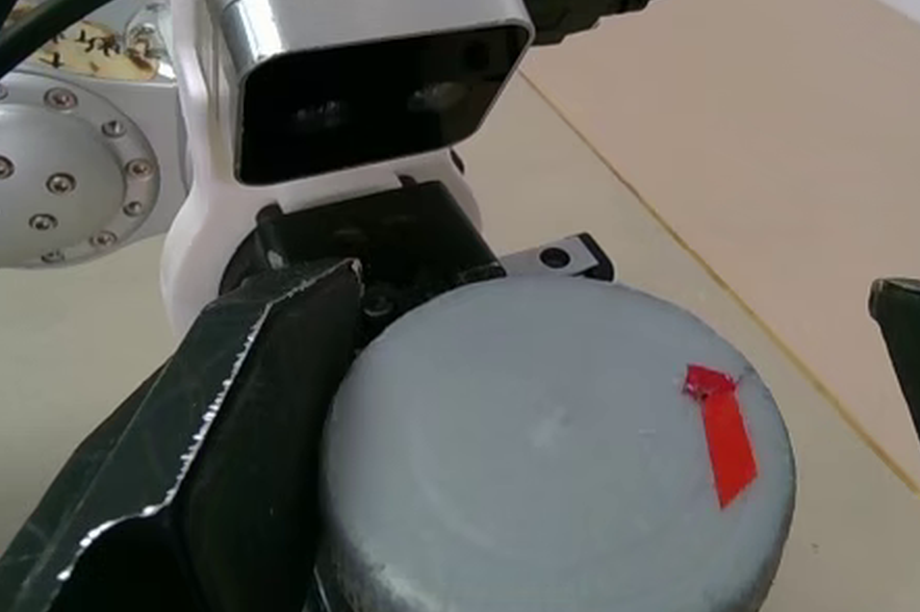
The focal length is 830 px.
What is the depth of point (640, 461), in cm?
8.1
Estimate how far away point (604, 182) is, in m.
0.46
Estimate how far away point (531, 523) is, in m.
0.07
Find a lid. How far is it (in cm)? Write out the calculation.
Position in the image: (552, 469)
Edges: (329, 423), (791, 501)
Span in pixels = sqrt((791 - 329)^2 + (501 - 423)^2) = 469 px
True span: about 4.6 cm
Distance from the camera = focal length * true span / span in pixels = 830 * 4.6 / 469 = 8.1 cm
